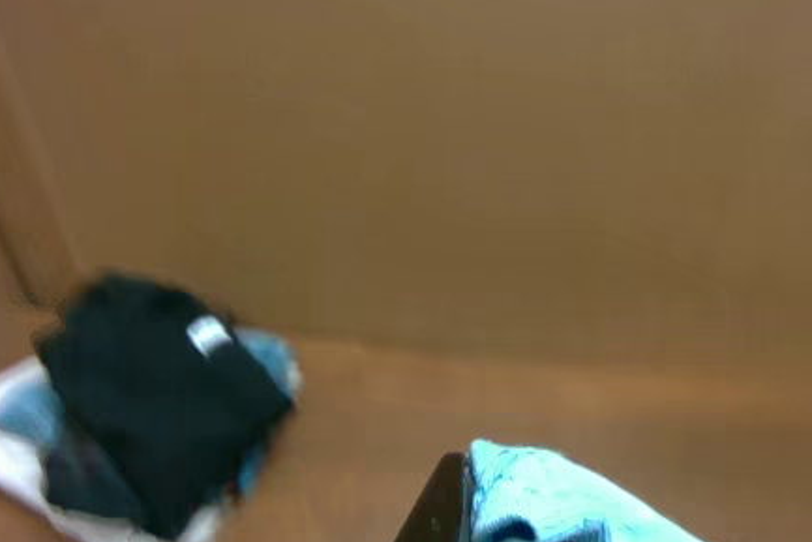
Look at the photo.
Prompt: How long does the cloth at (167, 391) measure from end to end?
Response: 25.0 centimetres

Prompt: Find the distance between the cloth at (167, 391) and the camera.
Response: 60.8 centimetres

